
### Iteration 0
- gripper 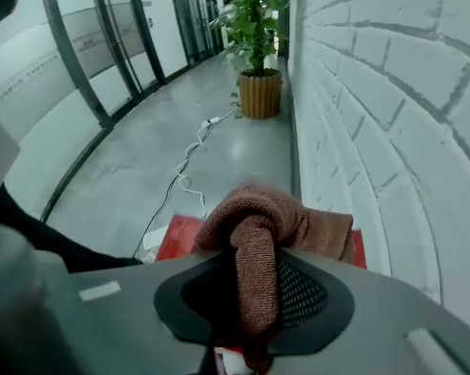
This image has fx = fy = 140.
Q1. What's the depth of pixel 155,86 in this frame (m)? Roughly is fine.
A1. Roughly 2.42 m.

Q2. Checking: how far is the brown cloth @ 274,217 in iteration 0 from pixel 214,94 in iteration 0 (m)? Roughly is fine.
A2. Roughly 2.07 m.


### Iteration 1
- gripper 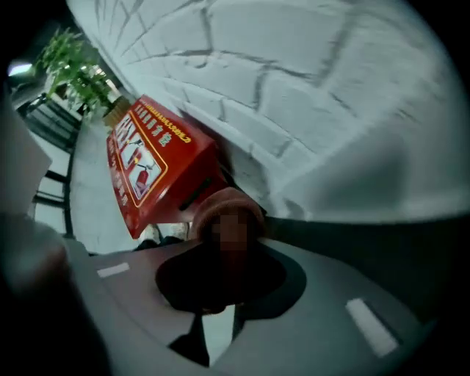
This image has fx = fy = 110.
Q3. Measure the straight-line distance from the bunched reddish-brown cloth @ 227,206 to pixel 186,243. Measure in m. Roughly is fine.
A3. Roughly 0.04 m.

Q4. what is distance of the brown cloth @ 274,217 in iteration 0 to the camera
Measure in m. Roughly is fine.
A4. Roughly 0.10 m.

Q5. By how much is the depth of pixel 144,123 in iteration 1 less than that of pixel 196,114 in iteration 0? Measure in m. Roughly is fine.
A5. 1.29 m.

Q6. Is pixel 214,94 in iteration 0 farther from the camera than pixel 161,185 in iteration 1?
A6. Yes.

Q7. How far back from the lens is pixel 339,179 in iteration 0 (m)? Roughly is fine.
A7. Roughly 0.24 m.

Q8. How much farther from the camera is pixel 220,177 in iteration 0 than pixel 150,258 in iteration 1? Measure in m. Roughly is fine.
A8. 0.86 m.

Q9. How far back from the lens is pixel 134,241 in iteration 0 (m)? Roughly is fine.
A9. Roughly 0.76 m.

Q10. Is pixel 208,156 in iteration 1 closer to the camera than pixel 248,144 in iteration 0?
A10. Yes.

